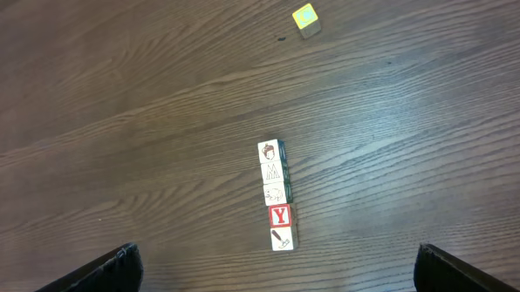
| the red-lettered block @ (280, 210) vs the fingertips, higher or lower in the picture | Higher. |
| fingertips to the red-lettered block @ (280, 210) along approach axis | 0.25m. |
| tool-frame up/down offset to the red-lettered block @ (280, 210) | 0.16m down. |
